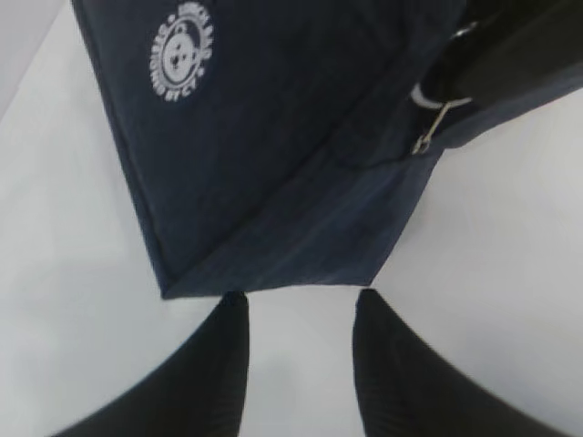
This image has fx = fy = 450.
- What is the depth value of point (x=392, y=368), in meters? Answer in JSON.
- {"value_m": 0.083}
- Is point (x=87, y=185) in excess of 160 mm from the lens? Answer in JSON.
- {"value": true}
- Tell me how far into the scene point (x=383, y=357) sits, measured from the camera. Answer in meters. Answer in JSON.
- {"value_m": 0.088}
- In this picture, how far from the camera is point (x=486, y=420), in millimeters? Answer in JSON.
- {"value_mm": 68}
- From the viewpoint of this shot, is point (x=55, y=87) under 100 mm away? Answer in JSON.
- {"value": false}
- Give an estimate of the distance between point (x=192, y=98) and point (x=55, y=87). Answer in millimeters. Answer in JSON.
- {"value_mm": 220}
